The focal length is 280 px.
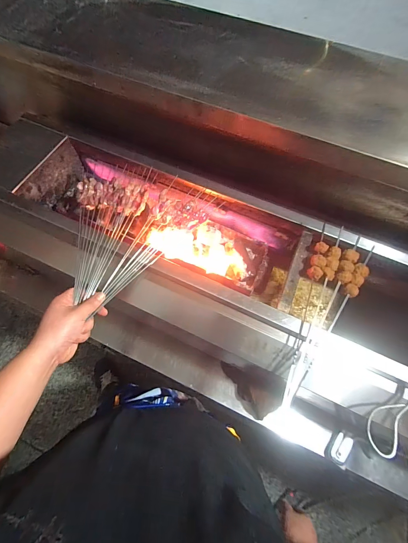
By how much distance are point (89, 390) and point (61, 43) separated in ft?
4.336

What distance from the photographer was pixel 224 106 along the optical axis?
1.496ft

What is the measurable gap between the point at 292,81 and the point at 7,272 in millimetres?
823

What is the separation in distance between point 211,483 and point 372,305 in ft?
1.870

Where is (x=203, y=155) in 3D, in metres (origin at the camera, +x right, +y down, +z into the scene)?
(-0.002, -0.287, 0.666)

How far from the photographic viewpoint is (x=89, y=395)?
1305 mm

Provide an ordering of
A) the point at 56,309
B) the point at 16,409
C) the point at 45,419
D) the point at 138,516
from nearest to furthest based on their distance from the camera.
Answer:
the point at 138,516 → the point at 16,409 → the point at 56,309 → the point at 45,419

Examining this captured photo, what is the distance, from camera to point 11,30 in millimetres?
491

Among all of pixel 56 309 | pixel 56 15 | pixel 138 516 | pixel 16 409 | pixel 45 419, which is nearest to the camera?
pixel 138 516

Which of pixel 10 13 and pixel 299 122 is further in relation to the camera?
pixel 10 13

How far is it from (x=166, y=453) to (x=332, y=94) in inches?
23.70

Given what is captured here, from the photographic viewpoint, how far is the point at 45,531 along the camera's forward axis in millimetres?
209

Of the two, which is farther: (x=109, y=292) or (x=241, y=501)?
(x=109, y=292)

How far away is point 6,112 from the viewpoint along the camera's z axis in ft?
3.042

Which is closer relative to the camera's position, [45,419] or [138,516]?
[138,516]

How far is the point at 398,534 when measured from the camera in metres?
1.230

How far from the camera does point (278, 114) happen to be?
0.456 m

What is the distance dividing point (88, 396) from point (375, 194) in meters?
1.370

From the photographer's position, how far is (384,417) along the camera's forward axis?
48.4 cm

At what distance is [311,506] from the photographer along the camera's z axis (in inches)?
48.84

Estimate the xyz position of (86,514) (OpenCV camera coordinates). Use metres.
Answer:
(-0.098, 0.201, 0.236)

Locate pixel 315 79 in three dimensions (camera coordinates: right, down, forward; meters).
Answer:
(0.197, -0.346, 0.488)

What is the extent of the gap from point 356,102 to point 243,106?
0.188 m
